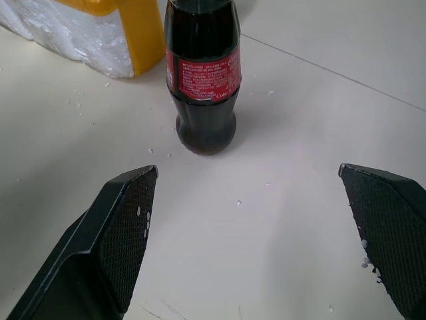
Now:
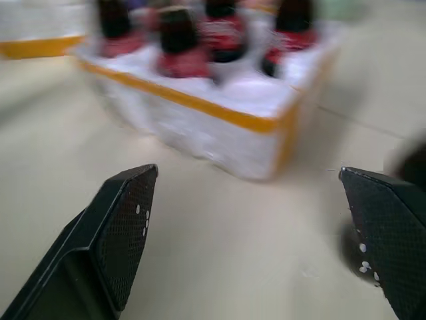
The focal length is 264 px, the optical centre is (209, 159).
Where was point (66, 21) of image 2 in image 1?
out of view
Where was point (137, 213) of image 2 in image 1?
on the gripper
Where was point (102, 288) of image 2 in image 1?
on the gripper
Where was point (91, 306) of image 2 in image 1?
on the gripper
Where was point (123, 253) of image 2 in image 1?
on the gripper
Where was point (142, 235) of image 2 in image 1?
on the gripper
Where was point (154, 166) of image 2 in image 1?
on the gripper
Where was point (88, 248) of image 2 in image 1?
on the gripper
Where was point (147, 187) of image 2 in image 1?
on the gripper
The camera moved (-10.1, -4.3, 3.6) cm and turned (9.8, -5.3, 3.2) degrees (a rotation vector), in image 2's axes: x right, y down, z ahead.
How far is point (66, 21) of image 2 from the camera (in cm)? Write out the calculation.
Same point in image 1: out of view, so can't triangulate
Depth: about 45.6 cm
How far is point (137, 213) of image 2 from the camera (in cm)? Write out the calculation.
Same point in image 1: it moves with the camera, so can't triangulate
Depth: about 7.8 cm
